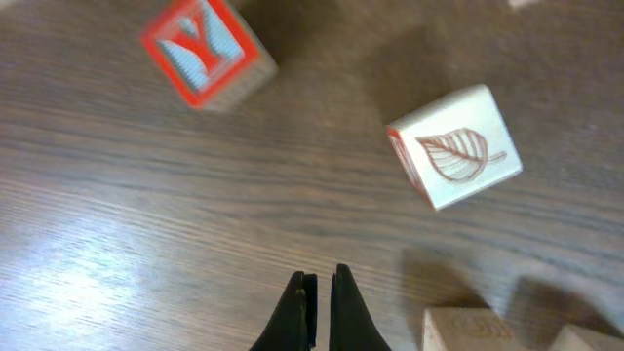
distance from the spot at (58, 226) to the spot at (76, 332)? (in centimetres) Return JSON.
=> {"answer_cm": 5.8}
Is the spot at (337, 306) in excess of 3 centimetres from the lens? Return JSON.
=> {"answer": true}
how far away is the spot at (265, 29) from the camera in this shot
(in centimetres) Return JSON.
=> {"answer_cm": 13.2}
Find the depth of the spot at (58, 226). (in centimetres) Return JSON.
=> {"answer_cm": 15.6}
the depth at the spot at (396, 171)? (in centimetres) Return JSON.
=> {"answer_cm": 13.5}
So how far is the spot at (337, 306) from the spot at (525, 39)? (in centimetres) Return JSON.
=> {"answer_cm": 12.4}
